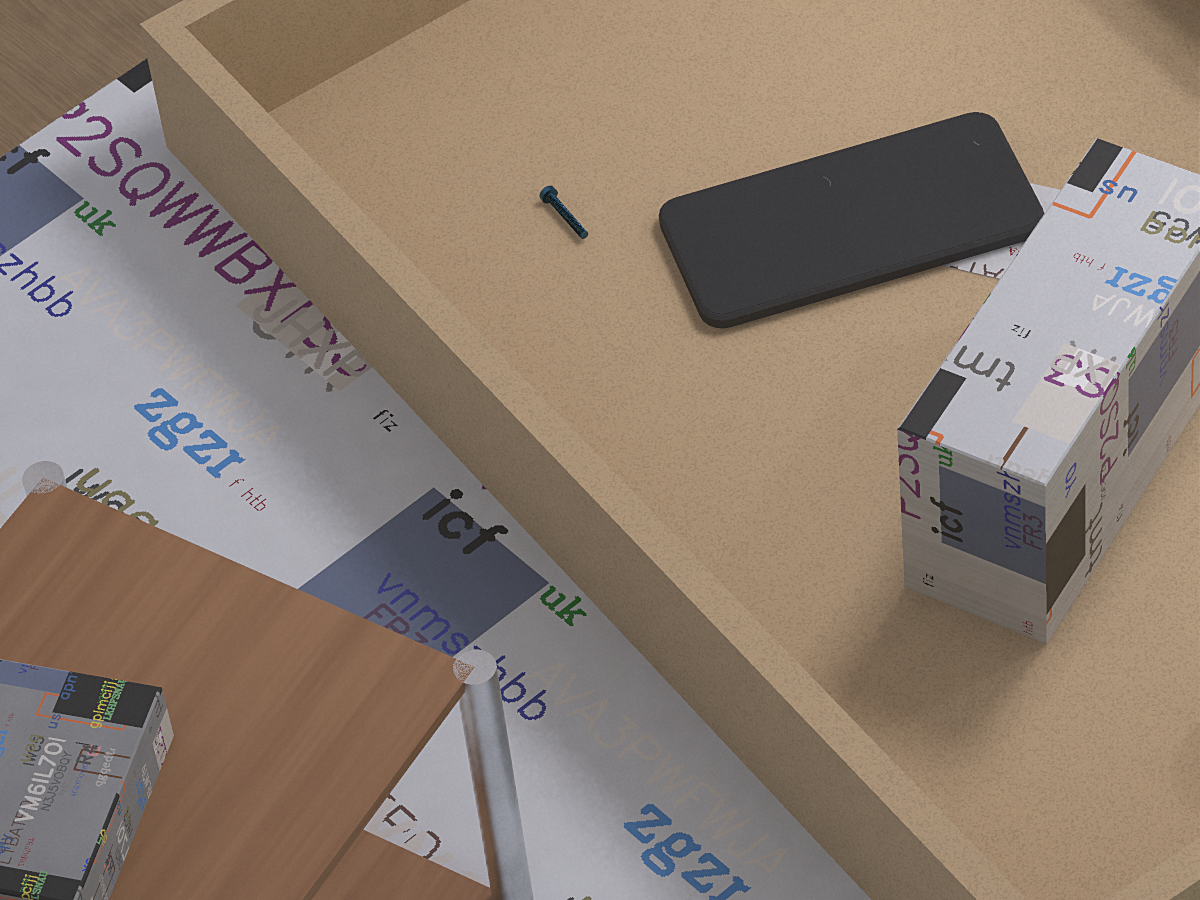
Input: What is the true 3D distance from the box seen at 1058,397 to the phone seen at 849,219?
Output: roughly 21 centimeters
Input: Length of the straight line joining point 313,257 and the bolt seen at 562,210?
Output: roughly 11 centimeters
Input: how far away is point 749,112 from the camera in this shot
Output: roughly 200 centimeters
